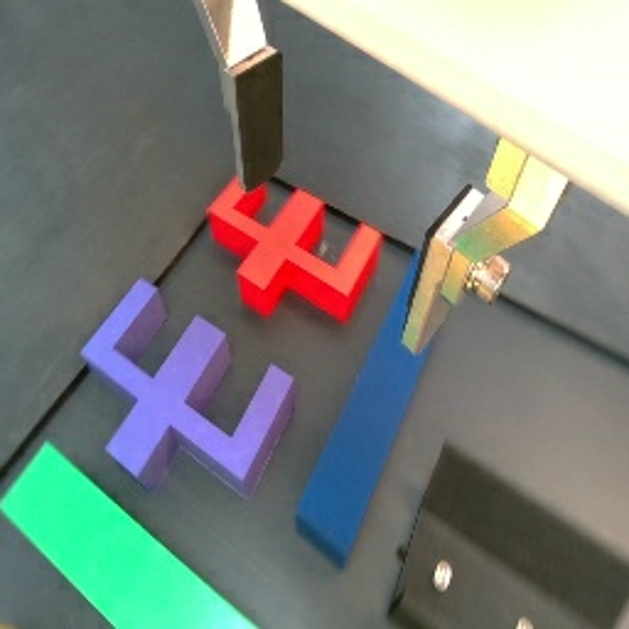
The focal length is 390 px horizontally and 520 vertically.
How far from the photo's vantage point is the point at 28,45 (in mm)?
302

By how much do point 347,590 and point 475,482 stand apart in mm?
99

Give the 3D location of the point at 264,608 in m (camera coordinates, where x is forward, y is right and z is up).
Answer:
(0.245, -0.028, -0.140)

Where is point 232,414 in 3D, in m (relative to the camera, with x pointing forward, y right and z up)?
(0.308, -0.060, -0.058)

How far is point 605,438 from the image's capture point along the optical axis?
0.294 m

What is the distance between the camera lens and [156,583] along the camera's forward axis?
0.219 metres

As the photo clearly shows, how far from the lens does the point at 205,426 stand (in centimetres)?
27.1

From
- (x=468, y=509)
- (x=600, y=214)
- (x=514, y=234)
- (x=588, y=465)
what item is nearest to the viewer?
(x=514, y=234)

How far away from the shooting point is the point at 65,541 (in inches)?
9.04

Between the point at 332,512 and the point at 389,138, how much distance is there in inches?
10.76

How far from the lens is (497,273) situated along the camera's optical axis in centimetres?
11.4

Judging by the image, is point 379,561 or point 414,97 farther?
point 414,97

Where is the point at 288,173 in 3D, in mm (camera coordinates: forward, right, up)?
(425, -20, 119)

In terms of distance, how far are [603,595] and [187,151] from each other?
42.3 centimetres

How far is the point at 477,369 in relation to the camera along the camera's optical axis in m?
0.324

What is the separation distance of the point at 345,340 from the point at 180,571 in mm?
186

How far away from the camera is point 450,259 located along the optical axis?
116 millimetres

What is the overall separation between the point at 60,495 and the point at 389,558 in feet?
0.711

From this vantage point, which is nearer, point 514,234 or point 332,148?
point 514,234

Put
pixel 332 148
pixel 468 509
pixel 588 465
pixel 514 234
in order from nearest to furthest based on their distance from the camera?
pixel 514 234 < pixel 468 509 < pixel 588 465 < pixel 332 148

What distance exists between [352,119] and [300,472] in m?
0.267

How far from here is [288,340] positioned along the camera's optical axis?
0.340 m

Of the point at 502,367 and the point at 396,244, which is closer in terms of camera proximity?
the point at 502,367
